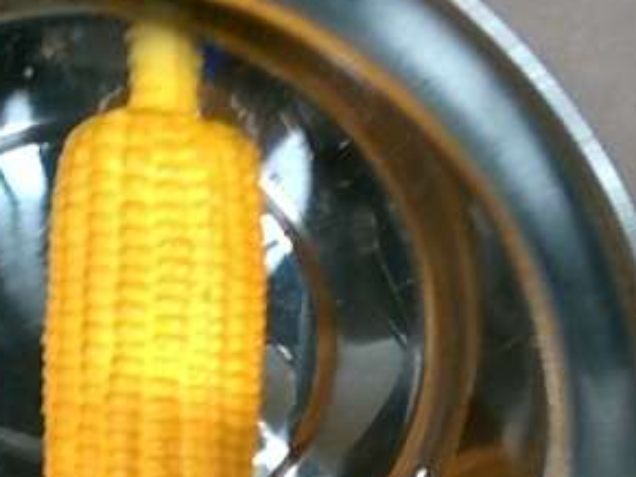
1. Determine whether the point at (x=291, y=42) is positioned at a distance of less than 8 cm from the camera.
No
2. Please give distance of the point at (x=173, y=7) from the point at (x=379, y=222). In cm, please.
About 10 cm
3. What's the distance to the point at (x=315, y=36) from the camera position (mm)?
About 147 mm
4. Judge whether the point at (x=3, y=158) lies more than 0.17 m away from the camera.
Yes
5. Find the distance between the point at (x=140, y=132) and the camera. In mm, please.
About 171 mm
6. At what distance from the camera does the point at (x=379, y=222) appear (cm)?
About 25 cm
